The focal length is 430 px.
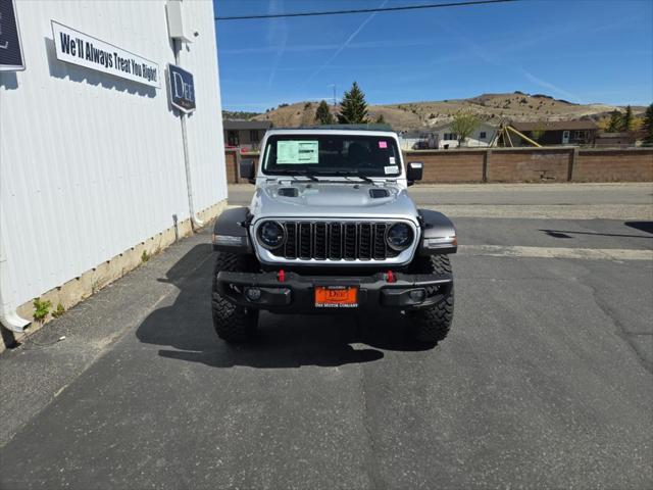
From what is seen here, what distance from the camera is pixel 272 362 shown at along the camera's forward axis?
3.57m

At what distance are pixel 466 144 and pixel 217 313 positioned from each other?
266 feet

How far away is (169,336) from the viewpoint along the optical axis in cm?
407

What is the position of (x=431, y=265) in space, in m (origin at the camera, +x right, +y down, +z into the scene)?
(0.85, 0.17, 3.47)

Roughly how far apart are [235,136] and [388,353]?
2609 inches

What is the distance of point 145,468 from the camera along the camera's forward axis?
2391 mm

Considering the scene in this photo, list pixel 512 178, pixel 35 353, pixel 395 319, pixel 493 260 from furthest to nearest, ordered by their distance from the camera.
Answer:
pixel 512 178
pixel 493 260
pixel 395 319
pixel 35 353

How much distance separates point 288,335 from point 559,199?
49.3ft

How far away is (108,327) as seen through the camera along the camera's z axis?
425 centimetres

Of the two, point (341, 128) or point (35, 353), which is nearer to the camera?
point (35, 353)

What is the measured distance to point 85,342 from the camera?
154 inches

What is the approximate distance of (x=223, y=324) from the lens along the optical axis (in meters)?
3.61

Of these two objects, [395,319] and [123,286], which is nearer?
[395,319]

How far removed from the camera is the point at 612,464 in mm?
2408

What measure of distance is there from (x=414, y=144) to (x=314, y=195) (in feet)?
244

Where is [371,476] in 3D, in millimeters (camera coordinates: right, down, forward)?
(249, 1269, 2338)

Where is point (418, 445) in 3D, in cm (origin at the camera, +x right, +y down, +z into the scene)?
(56, 122, 258)

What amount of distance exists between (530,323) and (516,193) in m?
15.3

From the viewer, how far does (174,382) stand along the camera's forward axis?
129 inches

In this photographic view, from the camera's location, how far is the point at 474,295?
527cm

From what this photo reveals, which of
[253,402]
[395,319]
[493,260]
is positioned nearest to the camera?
[253,402]

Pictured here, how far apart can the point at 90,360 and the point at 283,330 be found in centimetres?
169
